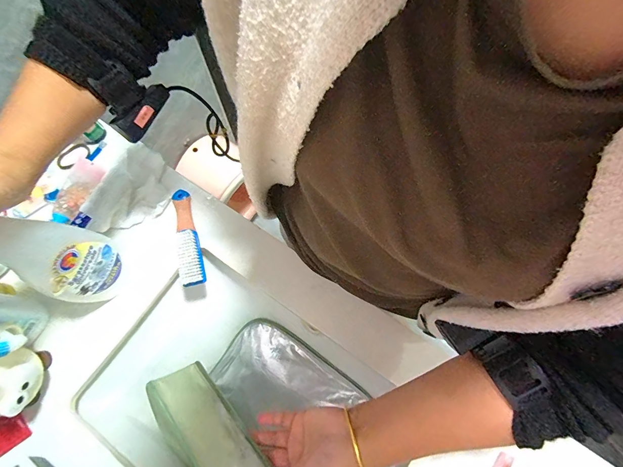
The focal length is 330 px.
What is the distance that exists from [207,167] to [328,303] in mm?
619

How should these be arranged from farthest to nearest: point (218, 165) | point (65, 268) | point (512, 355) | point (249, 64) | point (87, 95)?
1. point (218, 165)
2. point (65, 268)
3. point (87, 95)
4. point (512, 355)
5. point (249, 64)

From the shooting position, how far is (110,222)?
529 millimetres

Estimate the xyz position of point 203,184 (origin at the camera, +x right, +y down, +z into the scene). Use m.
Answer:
(-0.306, -0.138, 0.923)

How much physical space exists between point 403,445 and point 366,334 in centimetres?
20.3

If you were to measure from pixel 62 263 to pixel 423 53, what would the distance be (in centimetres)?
43.9

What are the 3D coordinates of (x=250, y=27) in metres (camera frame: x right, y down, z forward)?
(-0.030, -0.102, 0.160)

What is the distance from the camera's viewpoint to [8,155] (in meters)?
0.287

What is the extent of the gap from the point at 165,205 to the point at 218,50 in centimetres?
36.9

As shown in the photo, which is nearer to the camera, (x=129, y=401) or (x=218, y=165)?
(x=129, y=401)

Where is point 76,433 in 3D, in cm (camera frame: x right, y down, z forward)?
(-33.6, 28.5, 46.5)

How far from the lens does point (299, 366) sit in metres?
0.549

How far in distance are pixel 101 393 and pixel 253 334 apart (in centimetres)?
24.9

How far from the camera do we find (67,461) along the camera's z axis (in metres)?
0.446

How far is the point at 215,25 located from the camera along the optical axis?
0.684 feet

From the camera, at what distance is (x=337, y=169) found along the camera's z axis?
0.194 metres

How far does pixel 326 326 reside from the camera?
49.0 cm

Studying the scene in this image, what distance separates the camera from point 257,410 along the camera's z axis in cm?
55.8

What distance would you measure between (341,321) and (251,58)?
398mm

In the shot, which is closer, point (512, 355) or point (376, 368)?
point (512, 355)

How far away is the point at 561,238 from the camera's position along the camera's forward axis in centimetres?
14.2

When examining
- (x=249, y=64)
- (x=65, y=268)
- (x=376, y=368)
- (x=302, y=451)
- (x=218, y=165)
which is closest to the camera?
(x=249, y=64)

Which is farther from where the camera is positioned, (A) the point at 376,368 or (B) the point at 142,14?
(A) the point at 376,368
